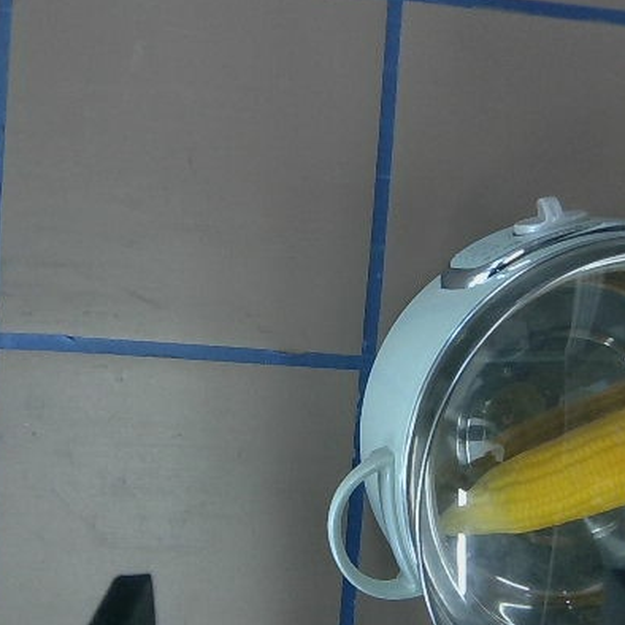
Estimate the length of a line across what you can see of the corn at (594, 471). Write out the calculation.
Real span ≈ 4.5 cm
Edge pixels: (577, 429), (610, 508)
Span in the image = sqrt((610 - 577)^2 + (508 - 429)^2) = 86 px
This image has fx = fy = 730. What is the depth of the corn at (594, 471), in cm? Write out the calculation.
Distance from the camera = focal length * real span / span in the image = 730 * 4.5 / 86 = 38.2 cm
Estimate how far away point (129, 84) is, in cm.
45.3
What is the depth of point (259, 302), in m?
0.47
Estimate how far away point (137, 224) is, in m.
0.46
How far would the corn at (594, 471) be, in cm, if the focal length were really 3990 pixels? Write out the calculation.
Distance from the camera = focal length * real span / span in the image = 3990 * 4.5 / 86 = 208.8 cm
